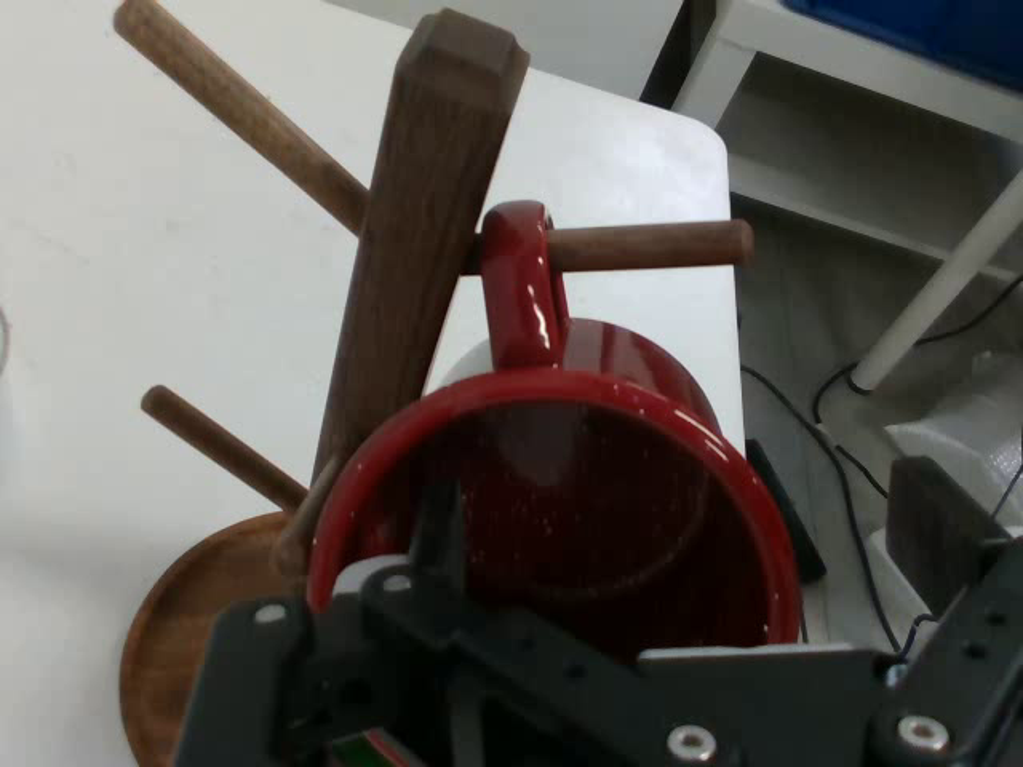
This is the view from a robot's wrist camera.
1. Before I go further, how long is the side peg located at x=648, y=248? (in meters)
0.042 m
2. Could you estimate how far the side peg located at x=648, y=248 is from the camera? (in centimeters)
20.0 cm
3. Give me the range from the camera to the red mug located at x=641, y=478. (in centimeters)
25.9 cm
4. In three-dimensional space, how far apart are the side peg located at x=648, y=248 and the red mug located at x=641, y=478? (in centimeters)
8.0 cm
